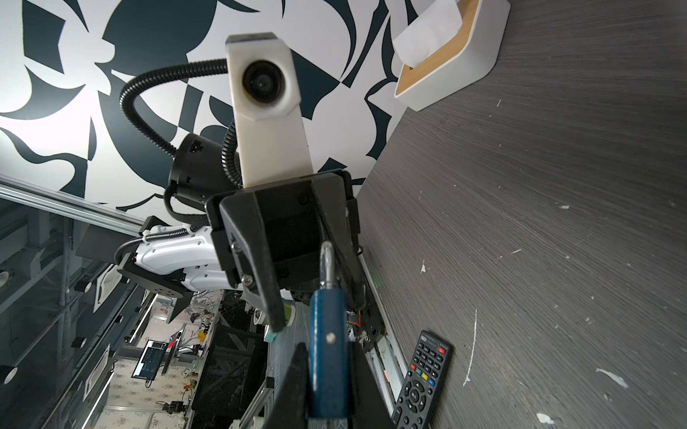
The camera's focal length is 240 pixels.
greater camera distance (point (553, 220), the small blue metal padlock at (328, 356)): point (553, 220)
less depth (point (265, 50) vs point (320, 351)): point (320, 351)
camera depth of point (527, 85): 0.308 meters
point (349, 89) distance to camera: 0.595 meters
